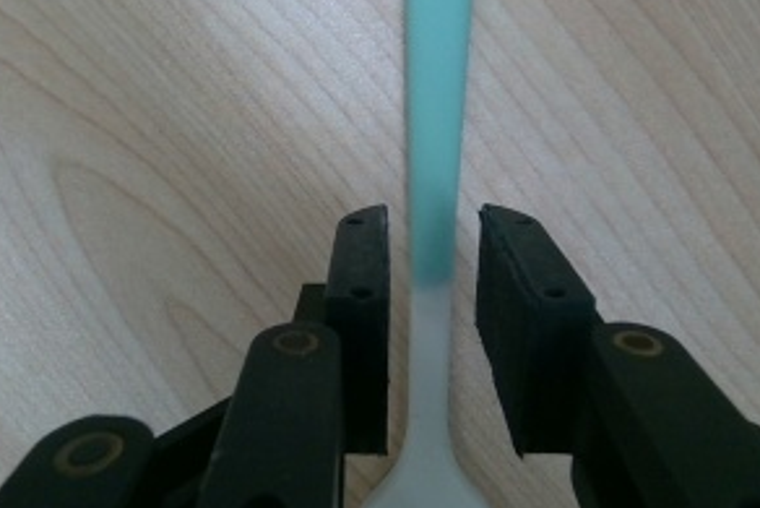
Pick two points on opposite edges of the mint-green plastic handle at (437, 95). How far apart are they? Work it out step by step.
Physical span ≈ 1.3 cm
Endpoints: (407, 95), (464, 95)
Span in pixels = 464 − 407 = 57 px
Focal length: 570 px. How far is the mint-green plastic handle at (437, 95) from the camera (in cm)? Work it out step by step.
Distance from the camera = focal length × physical span ÷ span in pixels = 570 × 1.3 ÷ 57 = 13.0 cm
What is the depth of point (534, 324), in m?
0.07
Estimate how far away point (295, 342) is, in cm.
6.8
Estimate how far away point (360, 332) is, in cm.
7.3
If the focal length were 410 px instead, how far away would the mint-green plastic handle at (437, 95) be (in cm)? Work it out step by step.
Distance from the camera = focal length × physical span ÷ span in pixels = 410 × 1.3 ÷ 57 = 9.4 cm
